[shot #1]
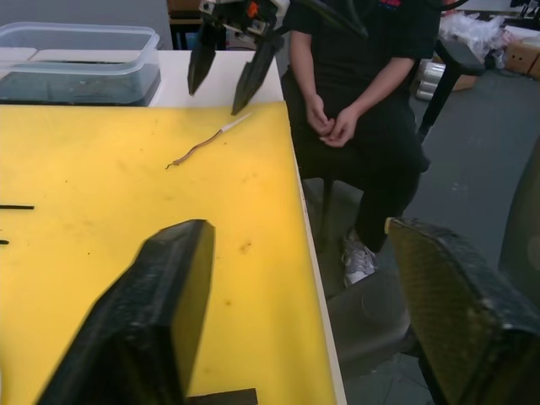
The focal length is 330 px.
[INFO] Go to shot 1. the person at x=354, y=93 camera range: 91.7 centimetres
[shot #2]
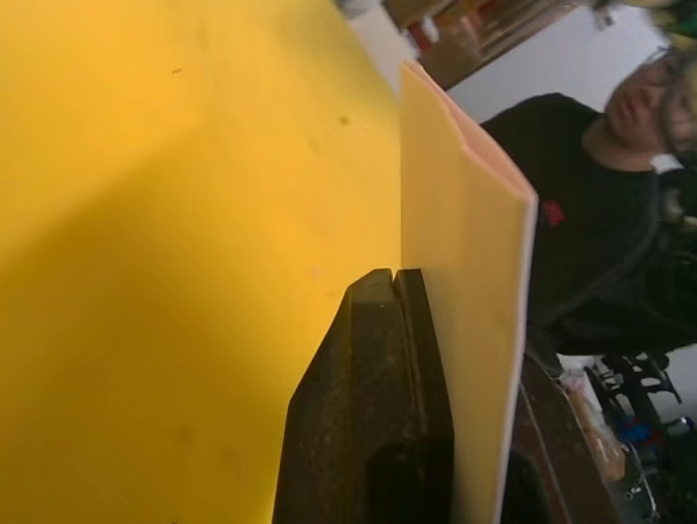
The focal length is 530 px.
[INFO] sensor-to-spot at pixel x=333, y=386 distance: 6.4 centimetres
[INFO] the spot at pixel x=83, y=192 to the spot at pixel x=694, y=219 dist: 48.9 centimetres
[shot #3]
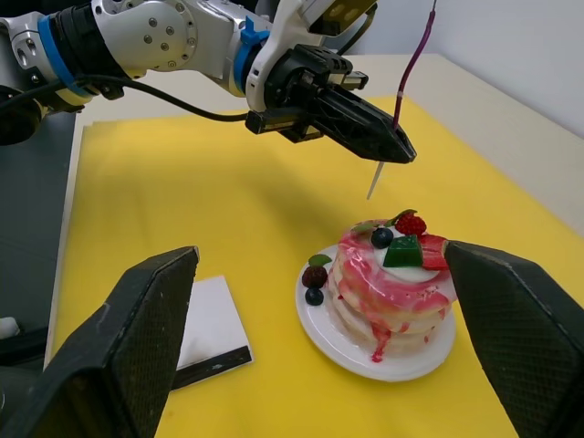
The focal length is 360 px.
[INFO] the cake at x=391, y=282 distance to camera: 20.1 centimetres
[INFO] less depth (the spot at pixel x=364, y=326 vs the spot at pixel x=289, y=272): the spot at pixel x=364, y=326
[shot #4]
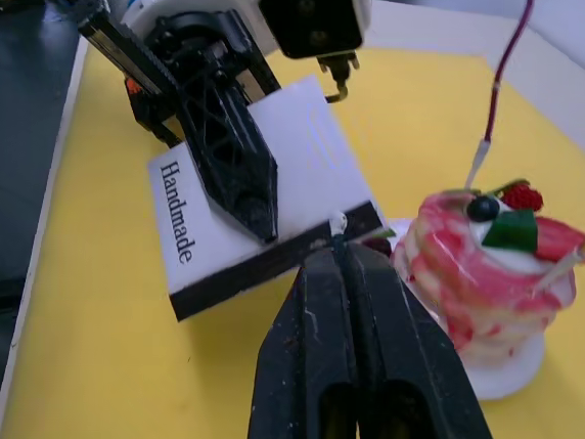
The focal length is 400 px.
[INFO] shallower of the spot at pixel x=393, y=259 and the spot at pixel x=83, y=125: the spot at pixel x=393, y=259
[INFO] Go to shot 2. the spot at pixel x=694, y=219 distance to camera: 45.1 centimetres
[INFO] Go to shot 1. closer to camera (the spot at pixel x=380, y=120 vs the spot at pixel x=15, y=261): the spot at pixel x=15, y=261
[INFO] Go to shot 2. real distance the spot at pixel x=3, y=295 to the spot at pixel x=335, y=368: 6.9 centimetres
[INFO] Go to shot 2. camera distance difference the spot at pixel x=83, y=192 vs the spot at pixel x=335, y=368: 5.6 centimetres
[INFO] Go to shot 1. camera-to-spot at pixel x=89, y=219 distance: 24.9 centimetres
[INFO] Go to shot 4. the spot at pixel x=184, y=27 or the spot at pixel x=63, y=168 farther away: the spot at pixel x=63, y=168
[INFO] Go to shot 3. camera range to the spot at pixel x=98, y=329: 6.1 centimetres
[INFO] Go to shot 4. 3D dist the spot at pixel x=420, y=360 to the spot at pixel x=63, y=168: 26.3 centimetres
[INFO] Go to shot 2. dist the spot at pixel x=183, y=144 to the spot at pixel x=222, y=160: 1.6 centimetres
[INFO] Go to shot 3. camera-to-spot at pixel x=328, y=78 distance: 23.4 centimetres
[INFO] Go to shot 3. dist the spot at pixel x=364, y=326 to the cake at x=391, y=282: 3.8 centimetres
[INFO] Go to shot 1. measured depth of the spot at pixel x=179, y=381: 6.1 centimetres
